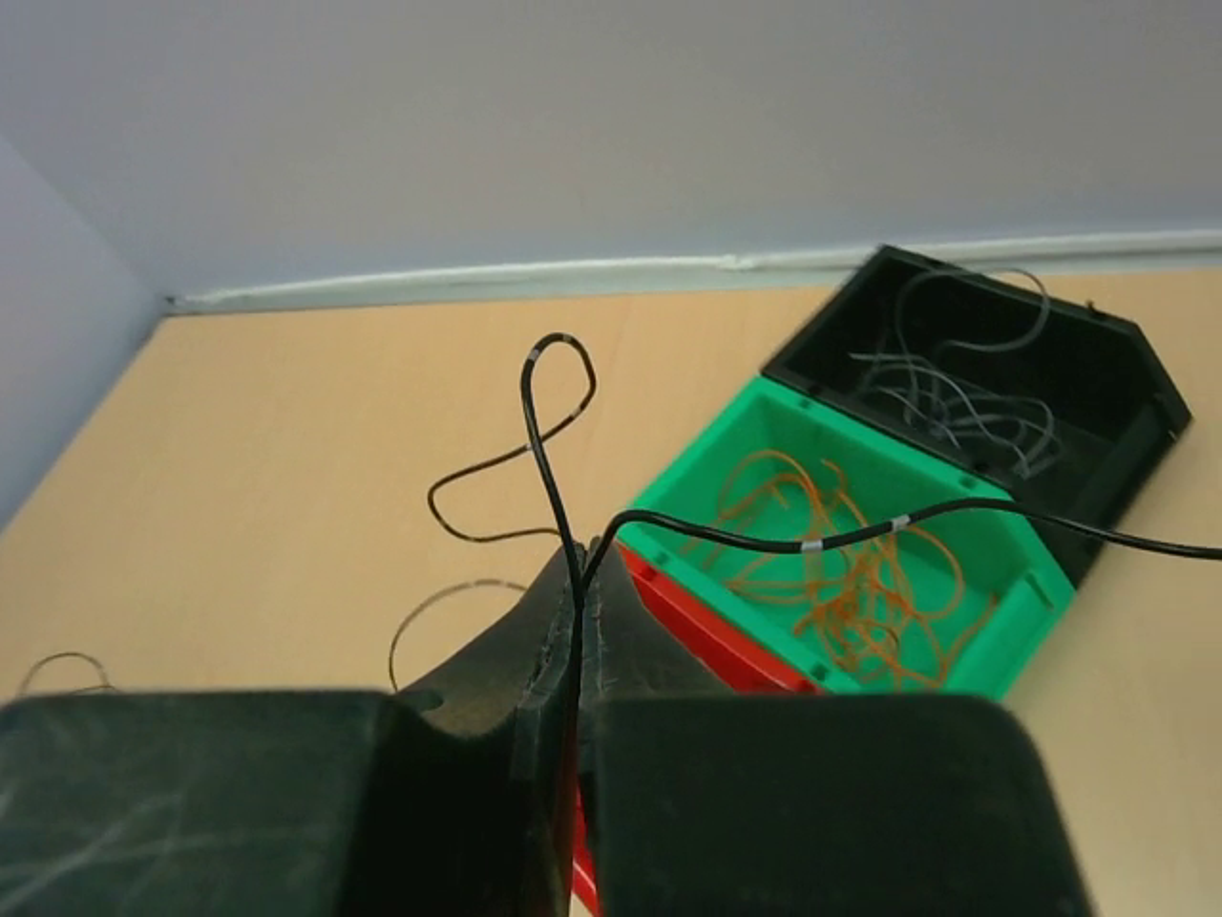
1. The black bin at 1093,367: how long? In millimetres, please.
180 mm
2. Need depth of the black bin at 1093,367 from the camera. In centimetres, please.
37.9 cm
